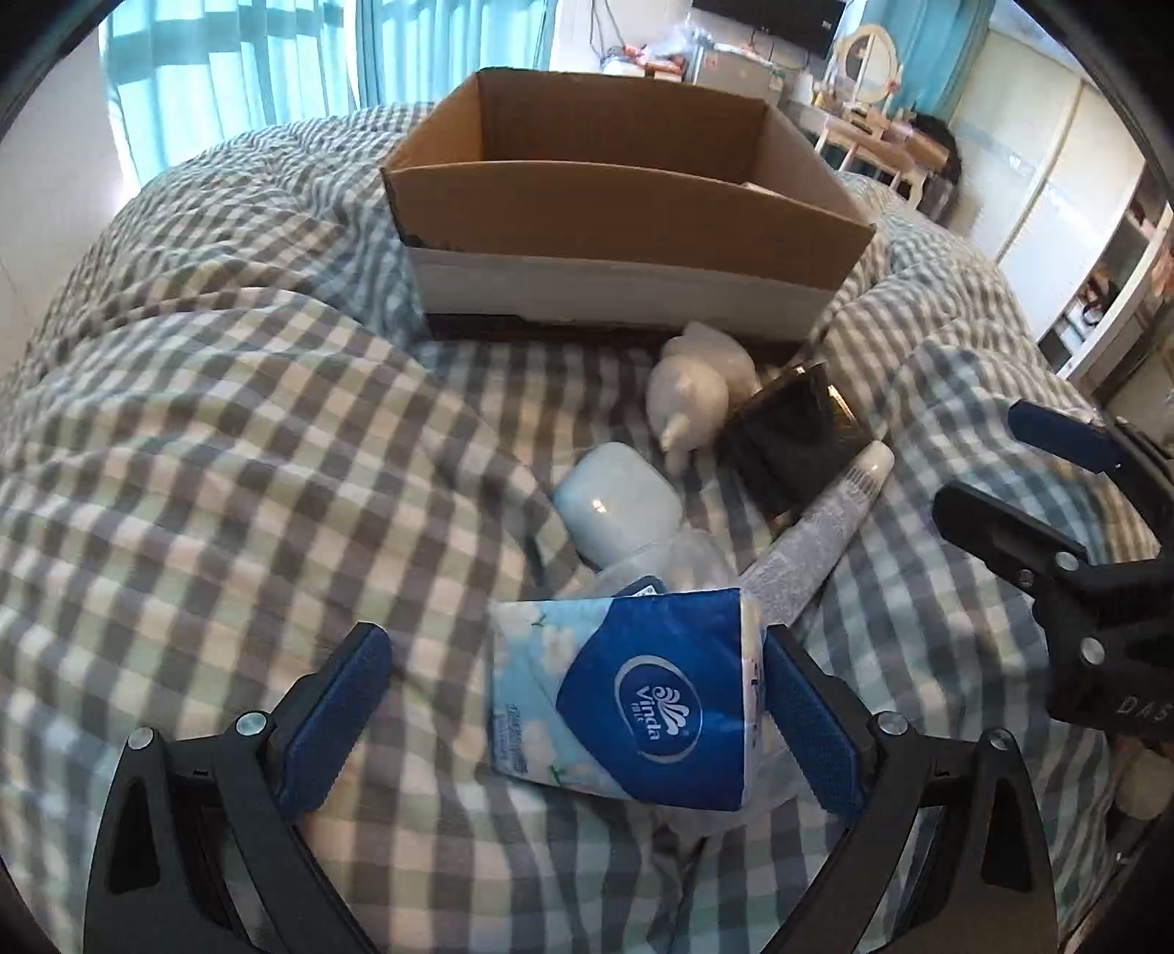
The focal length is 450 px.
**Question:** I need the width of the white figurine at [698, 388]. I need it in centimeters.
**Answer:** 4.0 cm

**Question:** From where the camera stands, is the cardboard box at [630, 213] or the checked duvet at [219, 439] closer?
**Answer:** the checked duvet

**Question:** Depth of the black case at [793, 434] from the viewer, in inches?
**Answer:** 6.9 in

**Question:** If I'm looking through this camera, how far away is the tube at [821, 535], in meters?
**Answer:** 0.170 m

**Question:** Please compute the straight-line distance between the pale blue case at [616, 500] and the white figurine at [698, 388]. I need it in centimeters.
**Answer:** 6.5 cm

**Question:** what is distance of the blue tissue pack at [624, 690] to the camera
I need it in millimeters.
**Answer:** 96 mm

